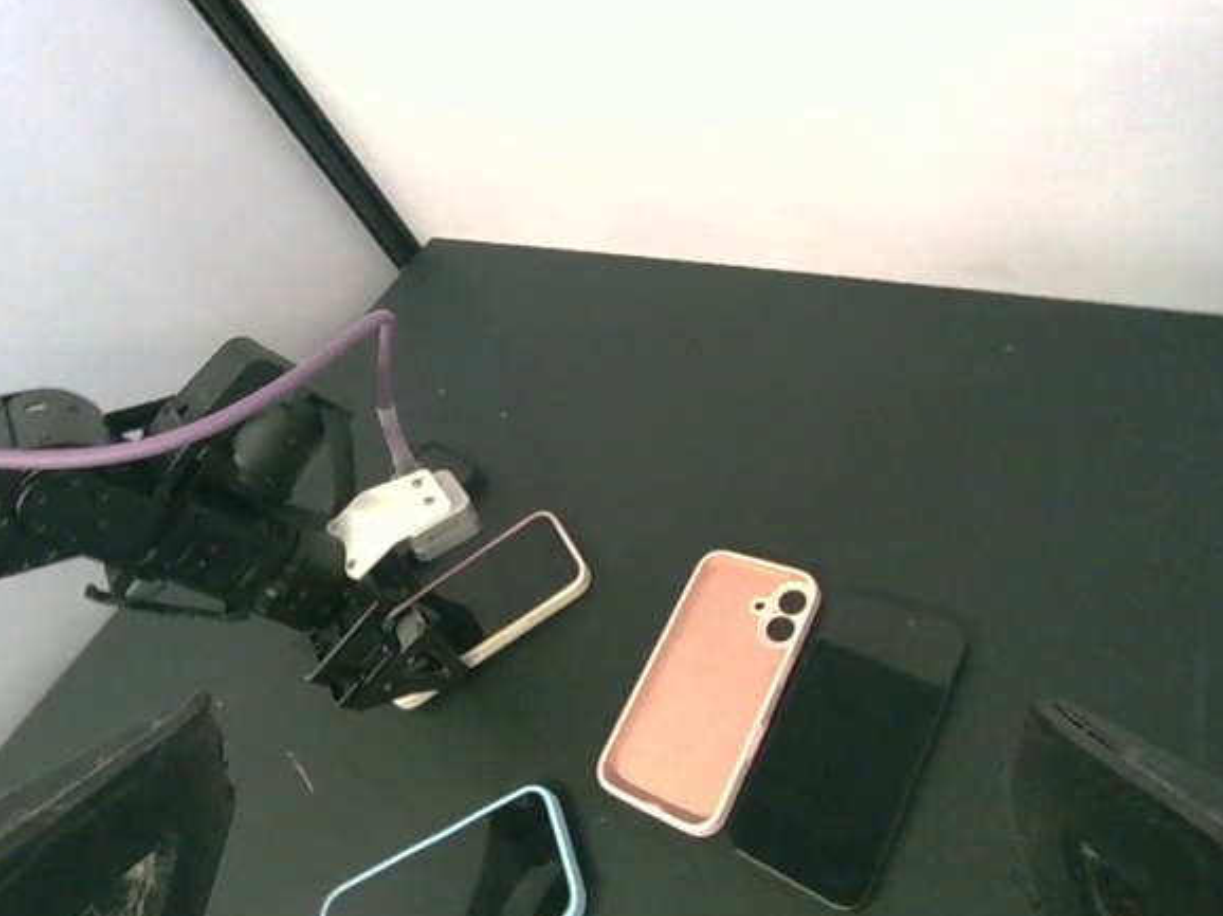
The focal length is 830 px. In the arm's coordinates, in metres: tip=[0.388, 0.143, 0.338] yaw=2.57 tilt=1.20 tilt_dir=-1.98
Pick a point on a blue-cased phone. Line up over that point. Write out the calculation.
Blue-cased phone: at (489, 889)
Going straight down, the gripper lands: below the picture
Offset right in the picture ≈ -0.206 m
Offset up in the picture ≈ 0.073 m
Picture right, in the arm's axes = (cos(yaw), sin(yaw)) = (cos(2.57), sin(2.57)) = (-0.841, 0.541)
Picture up, in the arm's axes = (-sin(yaw), cos(yaw)) = (-0.541, -0.841)
Move = offset right × picture right + offset up × picture up = -0.206 × (-0.841, 0.541) + 0.073 × (-0.541, -0.841) = (0.134, -0.173) m
Goal = tip + move = (0.388, 0.143) + (0.134, -0.173) = (0.522, -0.030) m
Length of the move = √(0.134² + (-0.173)²) = 0.219 m
Lined up before moving (within 0.02 m)? 0.219 ≥ 0.02, so no
